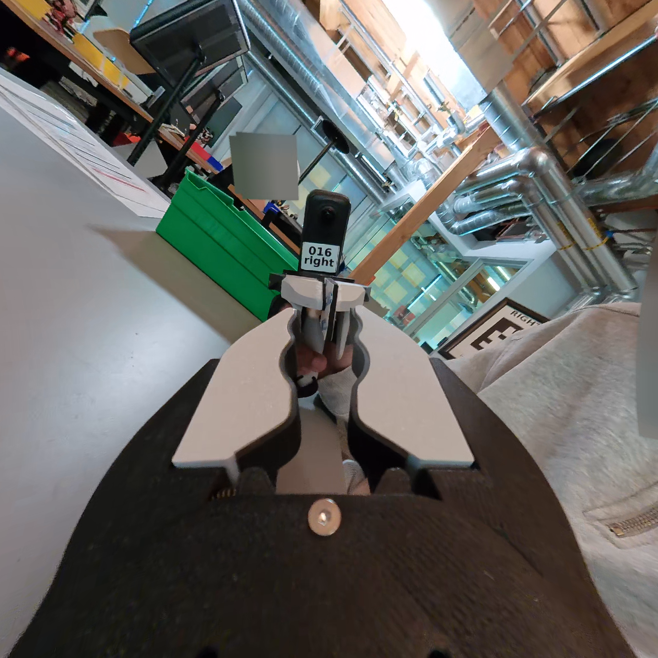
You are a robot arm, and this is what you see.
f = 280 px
the green bin @ (221, 249) depth value - 41.5 centimeters
pixel (434, 185) depth value - 282.3 centimeters
pixel (251, 392) depth value - 8.0 centimeters
pixel (224, 288) depth value - 43.6 centimeters
pixel (425, 146) depth value - 374.0 centimeters
pixel (151, 400) depth value - 18.0 centimeters
pixel (110, 199) range from camera - 38.2 centimeters
